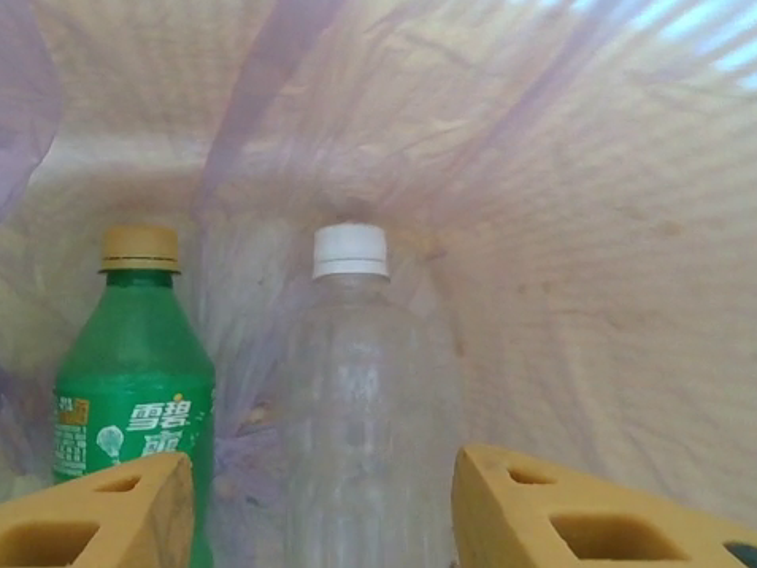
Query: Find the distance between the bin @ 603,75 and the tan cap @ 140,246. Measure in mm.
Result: 166 mm
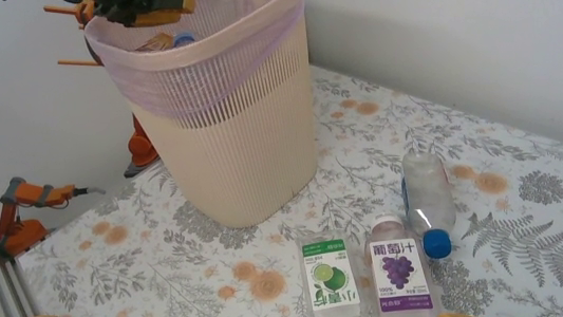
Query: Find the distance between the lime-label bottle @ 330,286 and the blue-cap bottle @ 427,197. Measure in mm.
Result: 173 mm
